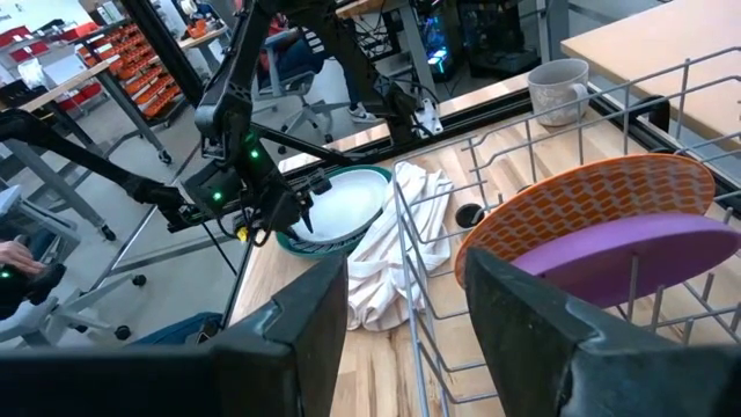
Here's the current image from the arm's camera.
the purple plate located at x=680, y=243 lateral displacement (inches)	right 7
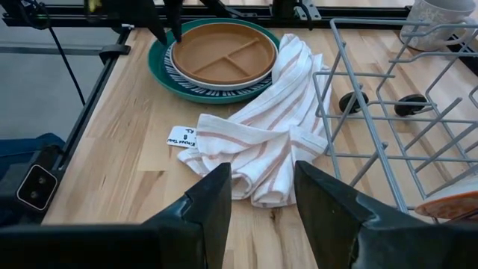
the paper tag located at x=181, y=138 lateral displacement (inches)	left 4
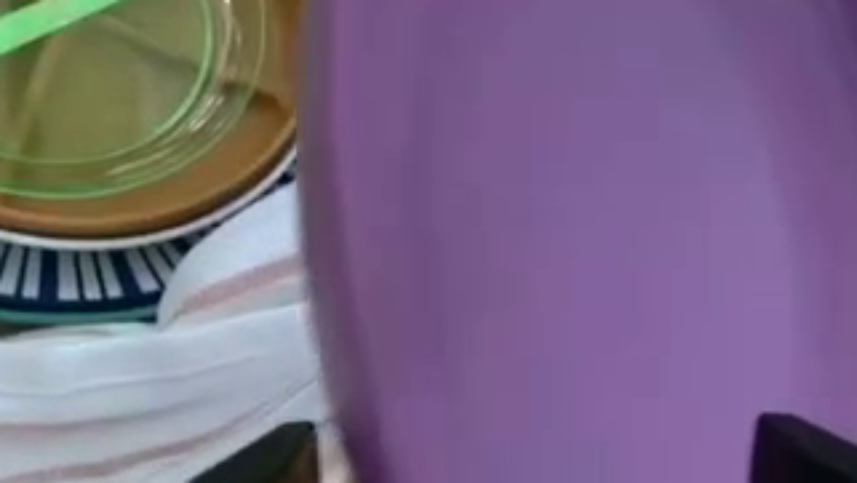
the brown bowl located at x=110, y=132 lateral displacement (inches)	left 5
